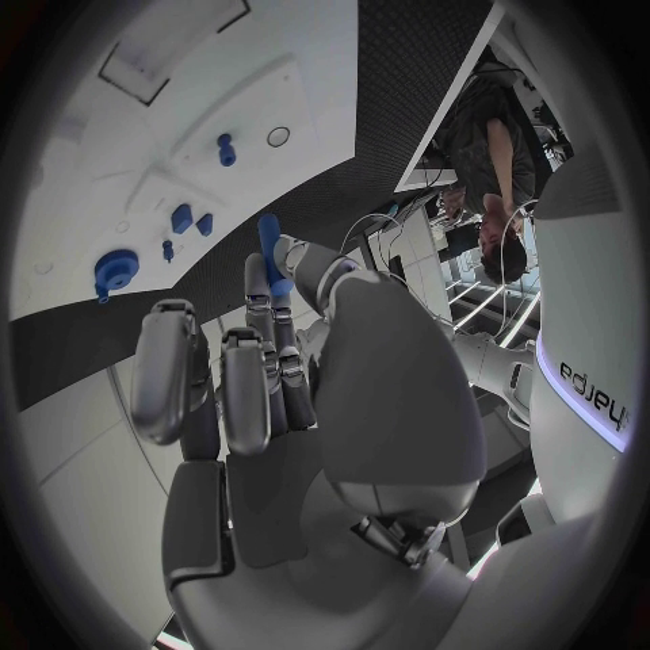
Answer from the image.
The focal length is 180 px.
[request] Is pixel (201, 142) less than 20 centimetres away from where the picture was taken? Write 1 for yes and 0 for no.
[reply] 1
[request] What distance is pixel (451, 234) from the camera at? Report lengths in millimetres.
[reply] That's 2052 millimetres.
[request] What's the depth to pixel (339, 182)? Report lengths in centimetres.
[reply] Looks like 28.7 centimetres.
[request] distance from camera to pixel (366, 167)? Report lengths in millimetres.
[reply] Roughly 270 millimetres.
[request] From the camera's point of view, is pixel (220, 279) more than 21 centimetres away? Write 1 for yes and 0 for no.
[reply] 1
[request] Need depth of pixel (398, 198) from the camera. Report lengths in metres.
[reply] The depth is 0.508 metres.
